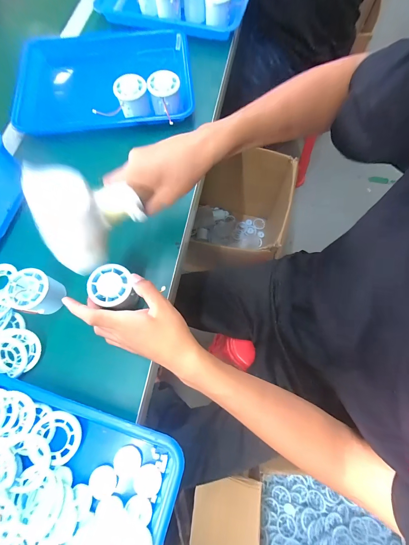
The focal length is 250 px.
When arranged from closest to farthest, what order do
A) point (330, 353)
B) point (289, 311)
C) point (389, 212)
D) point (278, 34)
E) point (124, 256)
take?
point (389, 212)
point (330, 353)
point (124, 256)
point (289, 311)
point (278, 34)

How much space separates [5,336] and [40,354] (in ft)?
0.176

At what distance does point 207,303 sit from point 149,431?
0.334 m

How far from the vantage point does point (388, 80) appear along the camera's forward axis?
24.9 centimetres

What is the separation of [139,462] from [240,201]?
1.038m

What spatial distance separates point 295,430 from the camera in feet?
0.979

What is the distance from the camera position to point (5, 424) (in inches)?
12.16

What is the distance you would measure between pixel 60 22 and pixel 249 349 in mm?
1251

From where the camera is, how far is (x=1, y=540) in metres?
0.265

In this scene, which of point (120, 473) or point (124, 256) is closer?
point (120, 473)

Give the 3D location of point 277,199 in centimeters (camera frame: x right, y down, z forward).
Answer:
(29.8, -30.0, 104.4)

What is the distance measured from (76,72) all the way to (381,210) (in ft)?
2.241

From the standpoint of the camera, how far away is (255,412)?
299 mm

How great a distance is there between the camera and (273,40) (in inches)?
30.77

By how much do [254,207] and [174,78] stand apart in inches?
30.33

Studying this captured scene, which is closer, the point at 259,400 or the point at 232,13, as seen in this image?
the point at 259,400

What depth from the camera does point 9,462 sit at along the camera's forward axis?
0.968 ft

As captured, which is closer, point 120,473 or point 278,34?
point 120,473

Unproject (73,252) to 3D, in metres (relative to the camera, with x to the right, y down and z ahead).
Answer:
(-0.147, -0.022, 0.285)

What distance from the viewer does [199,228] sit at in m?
1.166

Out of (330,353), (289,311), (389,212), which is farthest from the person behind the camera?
(289,311)

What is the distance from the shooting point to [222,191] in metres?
1.119

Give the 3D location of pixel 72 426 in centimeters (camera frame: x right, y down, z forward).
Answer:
(-16.4, 19.1, 31.5)
